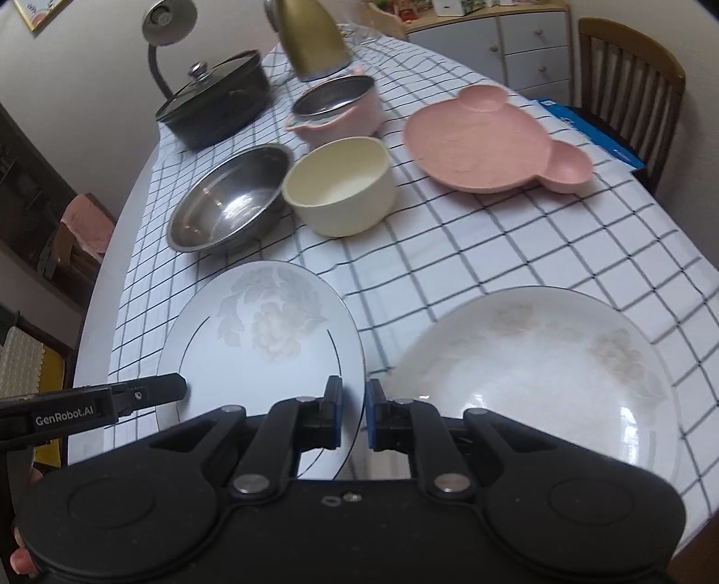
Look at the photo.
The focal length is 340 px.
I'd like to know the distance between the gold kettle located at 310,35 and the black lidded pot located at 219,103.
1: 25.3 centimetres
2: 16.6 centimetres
1: 25.3 centimetres
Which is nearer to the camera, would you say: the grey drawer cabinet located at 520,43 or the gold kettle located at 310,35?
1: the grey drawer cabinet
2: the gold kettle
2: the gold kettle
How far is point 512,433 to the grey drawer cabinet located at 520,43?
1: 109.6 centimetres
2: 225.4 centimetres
1: 109.6 centimetres
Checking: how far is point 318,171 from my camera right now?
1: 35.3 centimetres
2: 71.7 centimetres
1: 35.3 centimetres
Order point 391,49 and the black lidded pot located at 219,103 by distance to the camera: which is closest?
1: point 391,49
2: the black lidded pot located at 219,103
2: the black lidded pot located at 219,103
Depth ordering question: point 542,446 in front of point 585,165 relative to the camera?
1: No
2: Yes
2: Yes
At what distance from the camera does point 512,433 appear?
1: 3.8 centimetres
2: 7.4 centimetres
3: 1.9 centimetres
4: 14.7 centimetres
2: 7.4 centimetres
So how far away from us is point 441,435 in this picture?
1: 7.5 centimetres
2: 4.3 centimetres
1: 7.5 centimetres
